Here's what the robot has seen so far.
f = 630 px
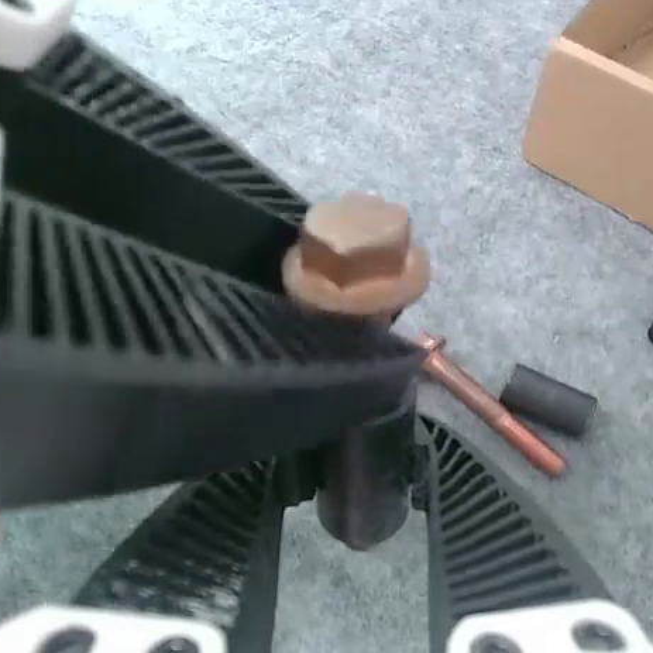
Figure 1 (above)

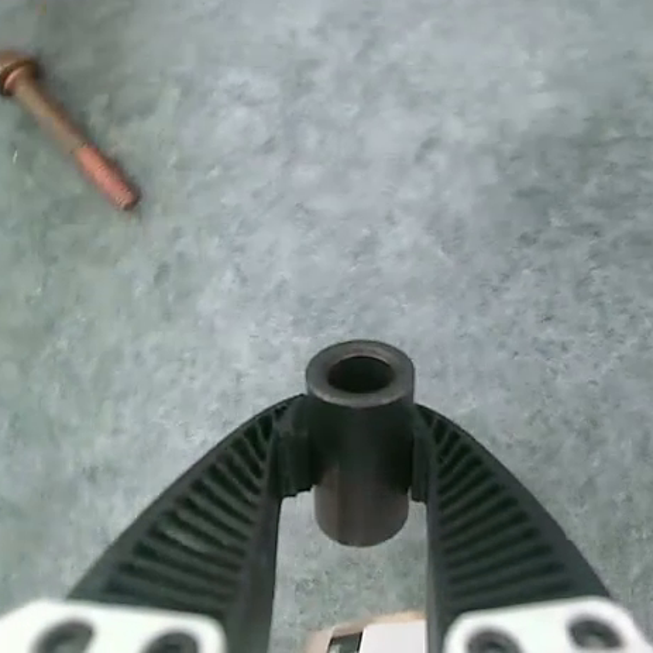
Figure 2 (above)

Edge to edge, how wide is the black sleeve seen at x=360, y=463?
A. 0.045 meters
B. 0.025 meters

B. 0.025 meters

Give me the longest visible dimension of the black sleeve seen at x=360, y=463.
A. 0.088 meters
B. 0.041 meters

B. 0.041 meters

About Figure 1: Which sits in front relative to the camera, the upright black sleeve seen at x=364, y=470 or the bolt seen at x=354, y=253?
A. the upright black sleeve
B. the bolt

B. the bolt

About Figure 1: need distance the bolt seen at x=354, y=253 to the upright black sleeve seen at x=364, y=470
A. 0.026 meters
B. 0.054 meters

B. 0.054 meters

